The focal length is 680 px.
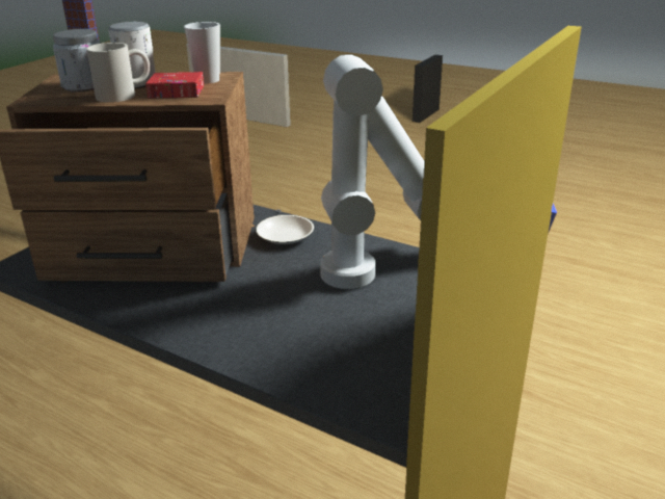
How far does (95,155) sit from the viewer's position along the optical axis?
1.125 m

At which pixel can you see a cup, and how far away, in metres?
(204, 49), 1.255 metres

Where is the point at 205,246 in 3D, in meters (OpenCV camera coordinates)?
(-0.231, -0.005, 1.227)

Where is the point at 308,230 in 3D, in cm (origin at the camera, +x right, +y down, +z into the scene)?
(-5.2, -4.1, 143.9)

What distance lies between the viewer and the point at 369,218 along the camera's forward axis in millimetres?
1201

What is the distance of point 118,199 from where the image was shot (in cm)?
116.3

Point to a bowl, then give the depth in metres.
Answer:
[285,229], 1.463 metres

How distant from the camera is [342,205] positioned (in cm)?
117.6

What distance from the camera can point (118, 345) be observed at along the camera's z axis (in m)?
2.398

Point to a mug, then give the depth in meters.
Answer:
[114, 71], 1.174 meters

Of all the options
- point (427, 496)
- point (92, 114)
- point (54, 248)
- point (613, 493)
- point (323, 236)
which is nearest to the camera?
point (427, 496)

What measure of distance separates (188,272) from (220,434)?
0.918 m

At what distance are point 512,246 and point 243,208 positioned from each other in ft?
1.878

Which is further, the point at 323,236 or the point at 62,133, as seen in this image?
the point at 323,236

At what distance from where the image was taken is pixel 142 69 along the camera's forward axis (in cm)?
125.7

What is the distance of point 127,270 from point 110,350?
4.025 ft

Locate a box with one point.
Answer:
(175, 85)

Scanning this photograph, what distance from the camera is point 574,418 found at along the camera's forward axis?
2.068m

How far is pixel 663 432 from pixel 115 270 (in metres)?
1.641

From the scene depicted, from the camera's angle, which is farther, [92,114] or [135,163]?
[92,114]

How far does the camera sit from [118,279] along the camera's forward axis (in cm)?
126.7
